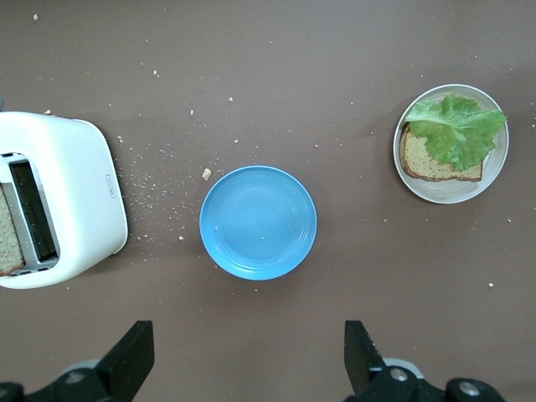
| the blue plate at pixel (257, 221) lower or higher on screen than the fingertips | higher |
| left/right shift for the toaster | left 9.9in |
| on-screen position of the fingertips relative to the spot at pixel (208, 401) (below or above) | above |
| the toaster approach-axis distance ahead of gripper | 9.5in |
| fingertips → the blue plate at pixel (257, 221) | 15.9in |
